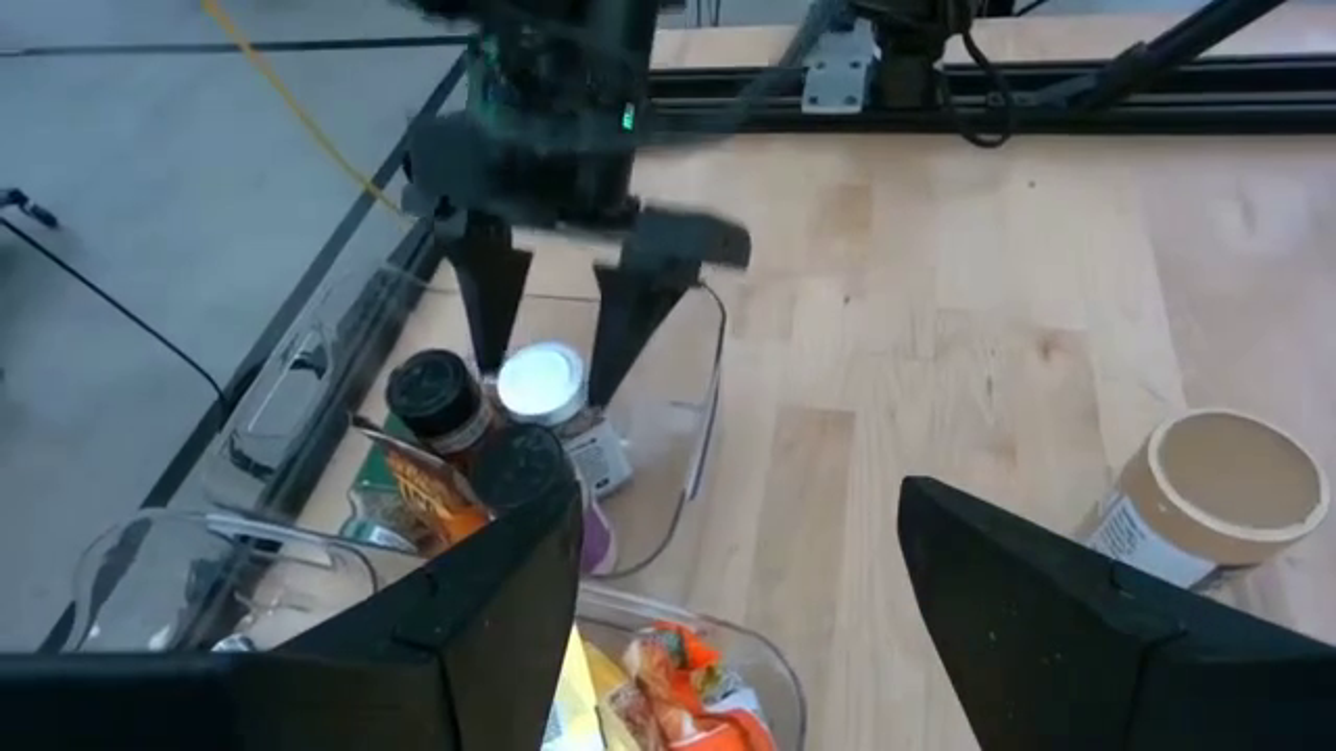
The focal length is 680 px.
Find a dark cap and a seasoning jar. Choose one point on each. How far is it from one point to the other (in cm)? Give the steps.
Dark cap: pixel (433, 397), depth ~ 30.6 cm
Seasoning jar: pixel (539, 378), depth ~ 33.8 cm
Offset across the image ~ 4.3 cm
Depth offset = 33.8 - 30.6 = 3.2 cm
Total distance = sqrt(offset across the image**2 + depth offset**2) = sqrt(4.3**2 + 3.2**2) = 5.4 cm
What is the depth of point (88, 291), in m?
2.06
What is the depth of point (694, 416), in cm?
44.2
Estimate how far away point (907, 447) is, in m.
0.41
